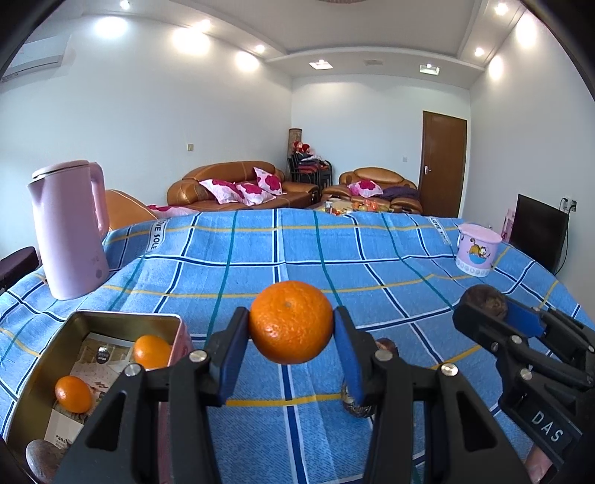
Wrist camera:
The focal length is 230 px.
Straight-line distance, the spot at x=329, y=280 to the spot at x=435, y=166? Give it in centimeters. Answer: 423.2
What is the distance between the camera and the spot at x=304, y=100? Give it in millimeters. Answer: 3834
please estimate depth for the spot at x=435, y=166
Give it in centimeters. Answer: 328.3
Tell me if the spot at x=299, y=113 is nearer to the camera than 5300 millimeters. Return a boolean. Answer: true
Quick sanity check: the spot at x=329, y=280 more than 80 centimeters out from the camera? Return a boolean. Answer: false
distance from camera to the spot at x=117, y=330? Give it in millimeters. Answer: 180
